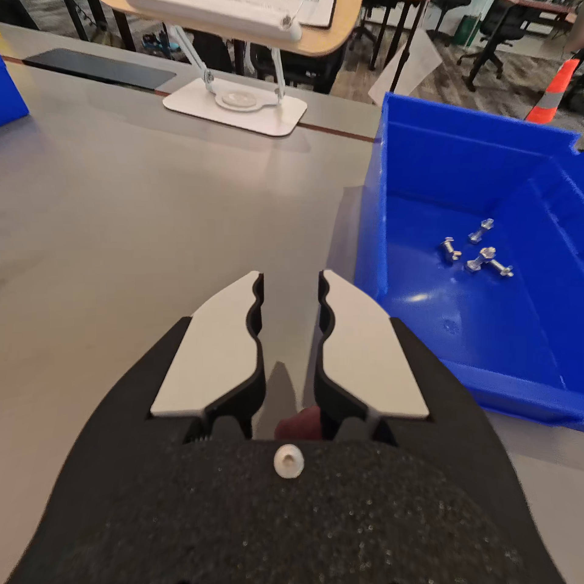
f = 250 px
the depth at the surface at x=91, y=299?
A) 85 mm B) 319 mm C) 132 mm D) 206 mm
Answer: D
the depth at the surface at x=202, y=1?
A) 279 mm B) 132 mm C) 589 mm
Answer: A
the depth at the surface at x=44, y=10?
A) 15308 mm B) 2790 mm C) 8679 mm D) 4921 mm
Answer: B
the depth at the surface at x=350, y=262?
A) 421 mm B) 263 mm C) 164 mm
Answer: B
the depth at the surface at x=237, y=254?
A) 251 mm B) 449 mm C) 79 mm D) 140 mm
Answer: A
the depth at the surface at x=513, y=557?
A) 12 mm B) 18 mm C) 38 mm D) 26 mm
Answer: C
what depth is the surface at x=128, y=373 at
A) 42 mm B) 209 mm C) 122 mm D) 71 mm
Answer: D
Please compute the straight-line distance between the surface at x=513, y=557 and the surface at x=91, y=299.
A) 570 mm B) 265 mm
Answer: B
